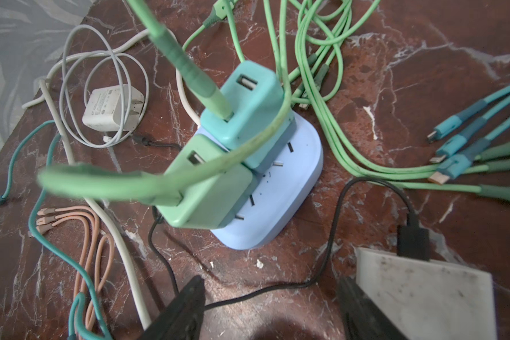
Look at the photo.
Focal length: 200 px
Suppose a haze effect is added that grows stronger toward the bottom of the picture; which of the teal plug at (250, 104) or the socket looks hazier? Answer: the socket
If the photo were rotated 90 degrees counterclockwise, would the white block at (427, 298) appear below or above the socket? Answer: above
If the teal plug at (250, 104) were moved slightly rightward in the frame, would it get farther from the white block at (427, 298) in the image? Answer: no
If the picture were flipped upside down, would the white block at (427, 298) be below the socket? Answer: no
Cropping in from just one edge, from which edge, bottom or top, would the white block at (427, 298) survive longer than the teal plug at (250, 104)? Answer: top
